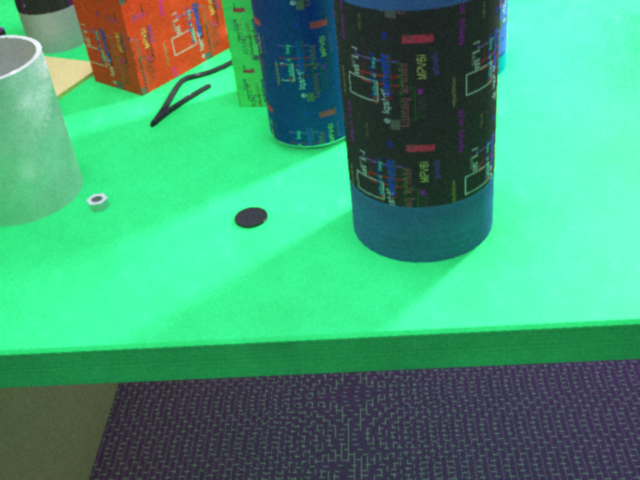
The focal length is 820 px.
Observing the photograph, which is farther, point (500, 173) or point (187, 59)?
point (187, 59)

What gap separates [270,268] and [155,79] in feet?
0.95

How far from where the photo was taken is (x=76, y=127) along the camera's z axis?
672mm

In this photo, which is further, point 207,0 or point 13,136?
point 207,0

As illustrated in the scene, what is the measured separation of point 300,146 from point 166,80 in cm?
18.6

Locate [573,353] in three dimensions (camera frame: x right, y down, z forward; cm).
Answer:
(13.8, 6.2, 44.5)

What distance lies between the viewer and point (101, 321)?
0.47m

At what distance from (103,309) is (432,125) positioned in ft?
0.71

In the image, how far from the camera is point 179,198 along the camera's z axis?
0.57 meters

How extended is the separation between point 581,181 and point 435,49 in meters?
0.18

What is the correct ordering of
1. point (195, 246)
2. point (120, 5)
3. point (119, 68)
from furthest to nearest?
1. point (119, 68)
2. point (120, 5)
3. point (195, 246)

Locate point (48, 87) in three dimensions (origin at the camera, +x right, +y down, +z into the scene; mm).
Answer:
(-181, -101, 544)

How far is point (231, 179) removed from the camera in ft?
1.91

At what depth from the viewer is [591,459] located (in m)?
1.17

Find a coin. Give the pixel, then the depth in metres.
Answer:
[251,217], 0.538 metres

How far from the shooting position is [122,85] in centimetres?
71.7

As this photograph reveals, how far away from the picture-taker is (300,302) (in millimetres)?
468

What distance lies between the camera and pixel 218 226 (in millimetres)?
537
